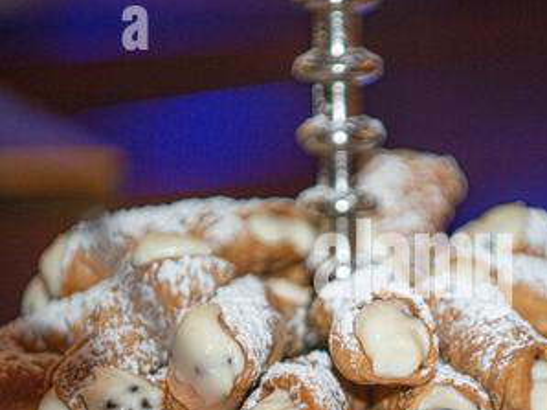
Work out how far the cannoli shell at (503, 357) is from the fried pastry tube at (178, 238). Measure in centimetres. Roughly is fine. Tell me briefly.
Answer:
roughly 16 cm
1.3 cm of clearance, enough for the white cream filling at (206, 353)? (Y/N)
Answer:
N
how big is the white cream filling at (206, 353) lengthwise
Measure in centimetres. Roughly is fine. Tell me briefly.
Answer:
around 4 cm
